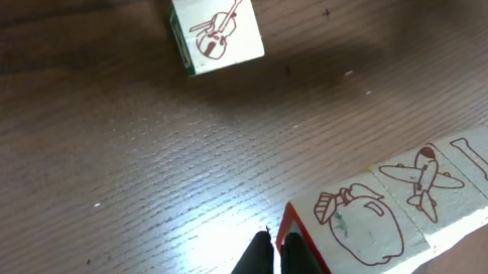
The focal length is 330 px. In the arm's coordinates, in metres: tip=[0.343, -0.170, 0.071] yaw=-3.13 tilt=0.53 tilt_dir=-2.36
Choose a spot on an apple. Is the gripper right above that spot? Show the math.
Apple: pixel (363, 229)
Where the gripper would land: (216, 184)
Error right in the image ≈ 0.019 m
Error up in the image ≈ 0.009 m (as if seen from straight overhead; perspective puts the point's pixel below the landing spot)
Image right, in the arm's axes = (cos(yaw), sin(yaw)) = (cos(-3.13), sin(-3.13)) = (-1.000, -0.012)
Image up, in the arm's axes = (-sin(yaw), cos(yaw)) = (0.012, -1.000)
Move = error right × image right + error up × image up = 0.019 × (-1.000, -0.012) + 0.009 × (0.012, -1.000) = (-0.019, -0.009) m
New position = tip + move = (0.343, -0.170) + (-0.019, -0.009) = (0.324, -0.179) m
Length of the move = √((-0.019)² + (-0.009)²) = 0.021 m
Lined up (within 0.02 m)? 0.021 ≥ 0.02, so no
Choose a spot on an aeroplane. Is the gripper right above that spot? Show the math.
Aeroplane: pixel (422, 182)
Where the gripper would land: (216, 184)
Error right in the image ≈ 0.045 m
Error up in the image ≈ 0.017 m
Image right, in the arm's axes = (cos(yaw), sin(yaw)) = (cos(-3.13), sin(-3.13)) = (-1.000, -0.012)
Image up, in the arm's axes = (-sin(yaw), cos(yaw)) = (0.012, -1.000)
Move = error right × image right + error up × image up = 0.045 × (-1.000, -0.012) + 0.017 × (0.012, -1.000) = (-0.045, -0.018) m
New position = tip + move = (0.343, -0.170) + (-0.045, -0.018) = (0.298, -0.188) m
Length of the move = √((-0.045)² + (-0.018)²) = 0.048 m
Lined up (within 0.02 m)? 0.048 ≥ 0.02, so no
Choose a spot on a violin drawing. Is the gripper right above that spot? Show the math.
Violin drawing: pixel (218, 29)
Where the gripper would land: (216, 184)
Error right in the image ≈ -0.006 m
Error up in the image ≈ 0.070 m
Image right, in the arm's axes = (cos(yaw), sin(yaw)) = (cos(-3.13), sin(-3.13)) = (-1.000, -0.012)
Image up, in the arm's axes = (-sin(yaw), cos(yaw)) = (0.012, -1.000)
Move = error right × image right + error up × image up = -0.006 × (-1.000, -0.012) + 0.070 × (0.012, -1.000) = (0.007, -0.070) m
New position = tip + move = (0.343, -0.170) + (0.007, -0.070) = (0.350, -0.240) m
Length of the move = √(0.007² + (-0.070)²) = 0.070 m
Lined up (within 0.02 m)? 0.070 ≥ 0.02, so no
